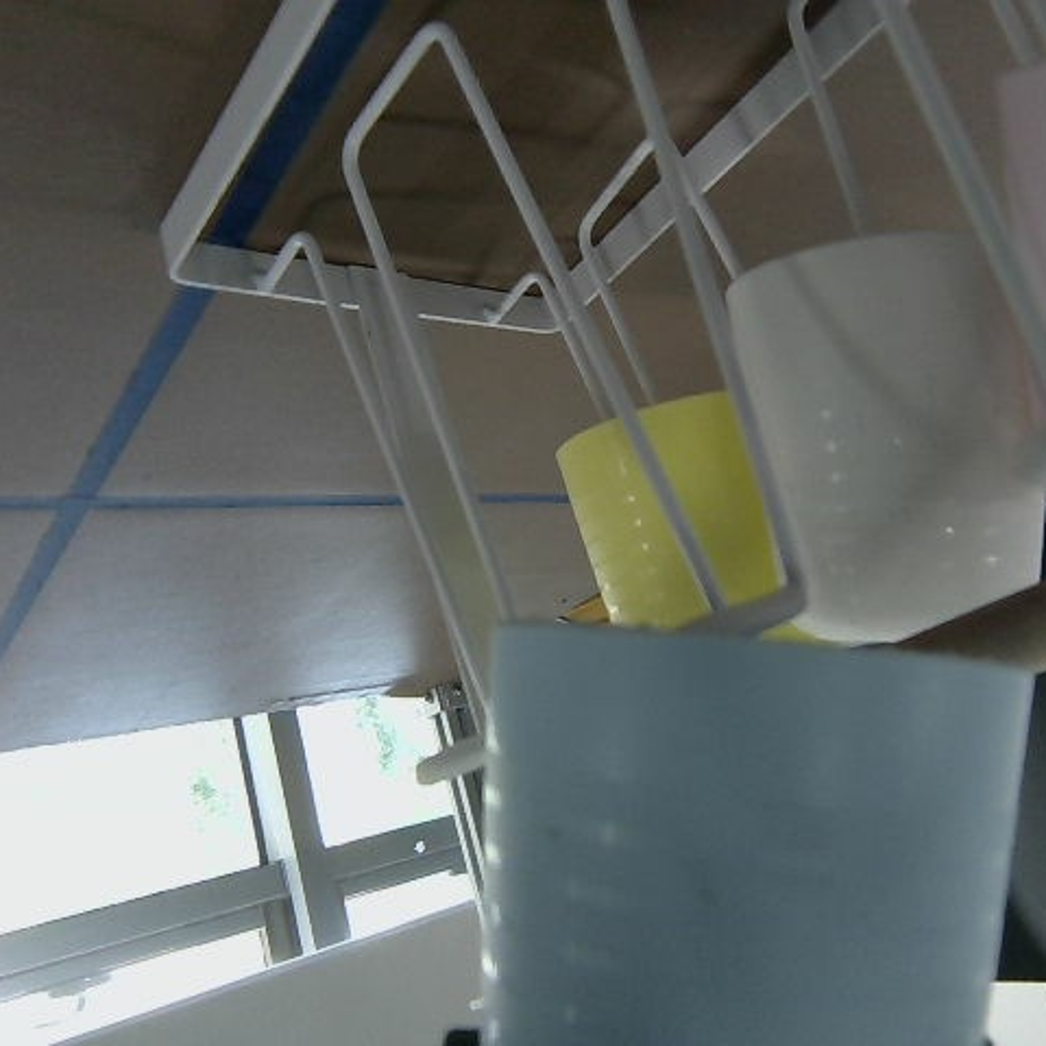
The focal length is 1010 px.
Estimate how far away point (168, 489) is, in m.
0.399
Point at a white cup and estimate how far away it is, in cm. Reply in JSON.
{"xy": [750, 837], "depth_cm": 8.7}
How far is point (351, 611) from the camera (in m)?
0.626
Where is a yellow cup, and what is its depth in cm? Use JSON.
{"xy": [650, 589], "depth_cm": 26.5}
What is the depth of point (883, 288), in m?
0.200
